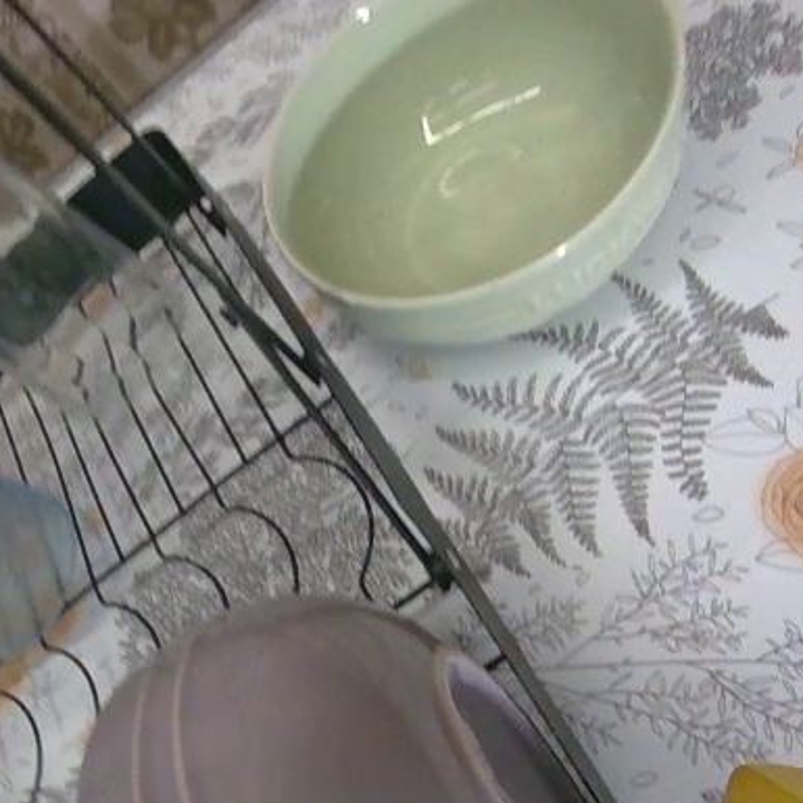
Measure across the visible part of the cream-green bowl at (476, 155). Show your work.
Physical size ≈ 15.1 cm
Opposite edges: (268, 172), (676, 172)
Size in pixels = 676 − 268 = 408 px
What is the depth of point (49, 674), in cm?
38.9
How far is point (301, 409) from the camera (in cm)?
36.7
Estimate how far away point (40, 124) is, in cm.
51.3
